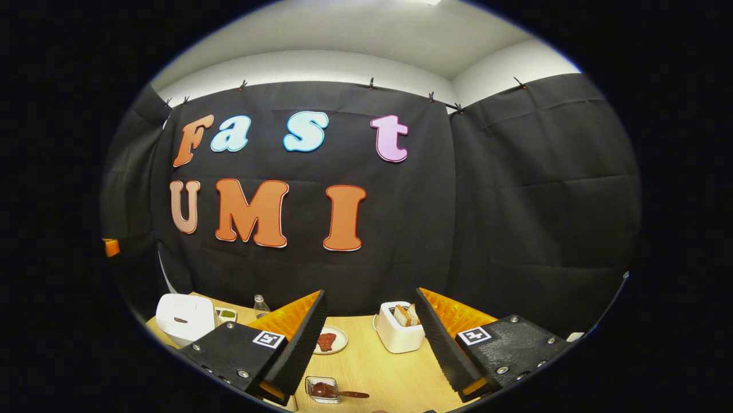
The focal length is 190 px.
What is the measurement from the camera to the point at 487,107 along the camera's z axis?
69.8 centimetres

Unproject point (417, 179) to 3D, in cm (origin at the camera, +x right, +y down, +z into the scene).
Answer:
(23.1, -16.5, 82.2)

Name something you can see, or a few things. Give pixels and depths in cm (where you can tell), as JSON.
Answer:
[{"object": "small green dish", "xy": [227, 314]}, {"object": "white rice cooker", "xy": [184, 318]}, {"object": "plate", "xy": [338, 347], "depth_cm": 47.1}, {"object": "bottle", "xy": [260, 306], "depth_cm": 45.9}]

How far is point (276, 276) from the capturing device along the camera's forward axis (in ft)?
2.27

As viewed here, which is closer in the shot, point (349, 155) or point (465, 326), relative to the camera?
point (465, 326)

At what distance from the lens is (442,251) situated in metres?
0.85

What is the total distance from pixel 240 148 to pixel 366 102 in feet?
2.16

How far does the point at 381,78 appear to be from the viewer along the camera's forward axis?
46.17 inches

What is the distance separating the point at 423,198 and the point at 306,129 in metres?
0.64

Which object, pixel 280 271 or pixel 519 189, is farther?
pixel 280 271

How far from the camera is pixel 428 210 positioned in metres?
0.83

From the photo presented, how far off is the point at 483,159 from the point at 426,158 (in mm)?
291

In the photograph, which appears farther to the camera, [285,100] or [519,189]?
[285,100]

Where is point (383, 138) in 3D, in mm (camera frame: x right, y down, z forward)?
(72, -378, 781)

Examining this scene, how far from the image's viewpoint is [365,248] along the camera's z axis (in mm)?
773

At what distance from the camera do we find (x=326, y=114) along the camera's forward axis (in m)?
0.73

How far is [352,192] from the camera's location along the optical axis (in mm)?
756

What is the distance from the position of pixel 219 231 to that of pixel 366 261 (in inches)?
27.51
